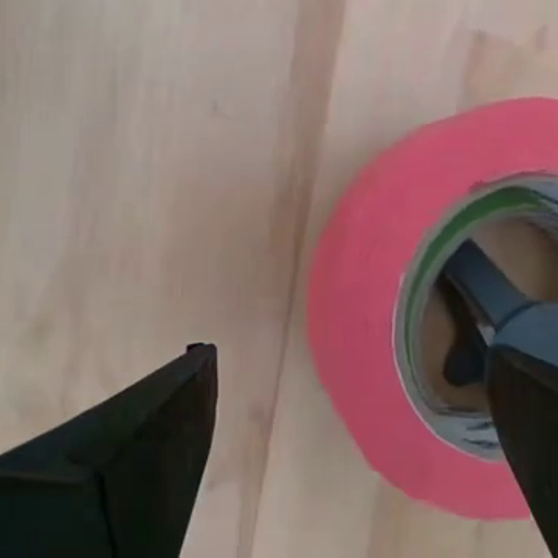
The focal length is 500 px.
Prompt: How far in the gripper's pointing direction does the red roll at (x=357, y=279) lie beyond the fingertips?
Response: The approach-axis offset between the TCP and the red roll at (x=357, y=279) is 2.2 cm.

